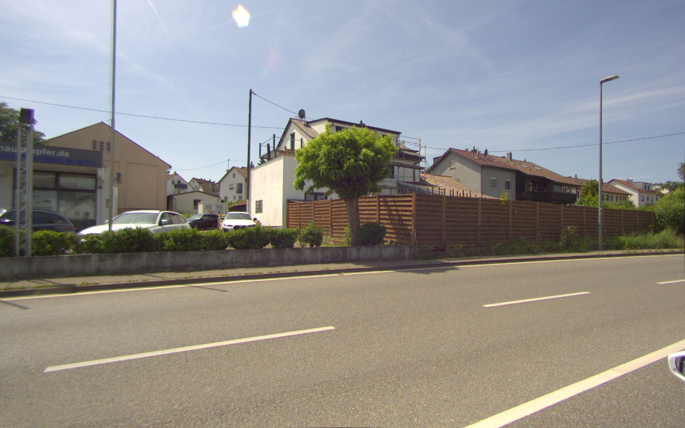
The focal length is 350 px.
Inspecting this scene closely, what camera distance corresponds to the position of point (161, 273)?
26.3 feet

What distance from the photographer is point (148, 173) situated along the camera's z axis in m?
48.8

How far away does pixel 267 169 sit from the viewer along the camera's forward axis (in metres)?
23.9

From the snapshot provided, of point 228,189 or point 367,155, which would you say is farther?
point 228,189

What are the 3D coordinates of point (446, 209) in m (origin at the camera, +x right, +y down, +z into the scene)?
(3.71, -0.24, 12.90)

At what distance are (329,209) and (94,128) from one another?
43698mm

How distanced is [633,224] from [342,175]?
1878 cm

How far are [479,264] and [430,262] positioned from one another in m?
1.59

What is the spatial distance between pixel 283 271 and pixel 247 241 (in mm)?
1786

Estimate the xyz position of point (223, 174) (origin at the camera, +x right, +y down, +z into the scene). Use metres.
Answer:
(-27.11, -9.00, 78.59)

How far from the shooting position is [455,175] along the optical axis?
4344cm

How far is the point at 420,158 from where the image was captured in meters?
31.7

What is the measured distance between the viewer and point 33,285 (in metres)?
6.41

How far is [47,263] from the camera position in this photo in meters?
7.60

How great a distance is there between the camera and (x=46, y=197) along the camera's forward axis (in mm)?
20146

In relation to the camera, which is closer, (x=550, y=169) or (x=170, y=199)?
(x=550, y=169)

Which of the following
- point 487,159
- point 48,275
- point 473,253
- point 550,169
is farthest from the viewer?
point 550,169

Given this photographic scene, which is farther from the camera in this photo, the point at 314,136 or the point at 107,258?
the point at 314,136

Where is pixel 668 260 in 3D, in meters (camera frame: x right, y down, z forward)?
(11.72, 1.54, 12.75)

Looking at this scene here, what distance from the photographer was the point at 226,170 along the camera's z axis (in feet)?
256

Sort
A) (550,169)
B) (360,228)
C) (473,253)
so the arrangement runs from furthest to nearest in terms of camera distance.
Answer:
(550,169) → (473,253) → (360,228)

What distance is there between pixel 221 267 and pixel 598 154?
60.2ft

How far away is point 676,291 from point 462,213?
6.60m
